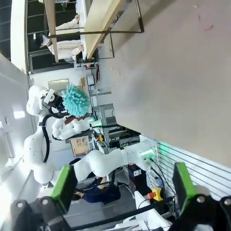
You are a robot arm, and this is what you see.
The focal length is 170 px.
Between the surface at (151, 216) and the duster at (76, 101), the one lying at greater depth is the surface at (151, 216).
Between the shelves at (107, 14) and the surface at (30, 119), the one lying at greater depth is the surface at (30, 119).
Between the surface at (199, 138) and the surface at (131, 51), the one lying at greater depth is the surface at (131, 51).
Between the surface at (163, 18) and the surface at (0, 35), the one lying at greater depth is the surface at (0, 35).
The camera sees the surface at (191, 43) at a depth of 39.0 centimetres.
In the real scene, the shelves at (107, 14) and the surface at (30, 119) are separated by 488.5 centimetres, point to point.
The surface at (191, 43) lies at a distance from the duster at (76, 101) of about 44.1 centimetres.
